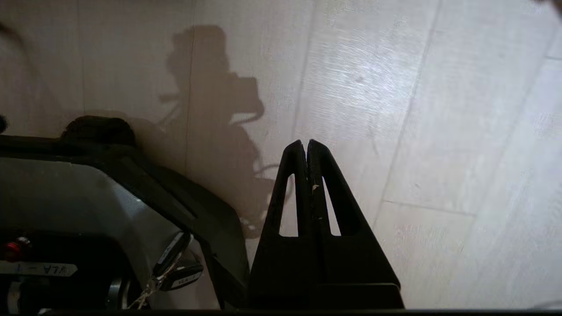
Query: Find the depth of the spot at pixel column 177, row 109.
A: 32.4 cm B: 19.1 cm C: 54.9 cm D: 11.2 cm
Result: C: 54.9 cm
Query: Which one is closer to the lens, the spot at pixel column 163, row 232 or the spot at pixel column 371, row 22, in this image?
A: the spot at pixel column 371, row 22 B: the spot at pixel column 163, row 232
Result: B: the spot at pixel column 163, row 232
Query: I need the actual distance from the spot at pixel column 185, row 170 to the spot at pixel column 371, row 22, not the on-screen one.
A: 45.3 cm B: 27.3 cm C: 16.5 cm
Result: A: 45.3 cm
